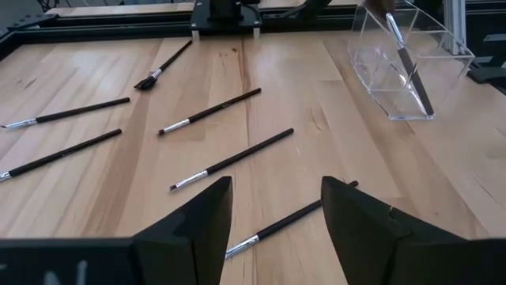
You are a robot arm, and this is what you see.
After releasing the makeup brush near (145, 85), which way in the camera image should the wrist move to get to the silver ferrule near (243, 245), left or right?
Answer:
right
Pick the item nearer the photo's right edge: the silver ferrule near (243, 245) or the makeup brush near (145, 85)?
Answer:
the silver ferrule
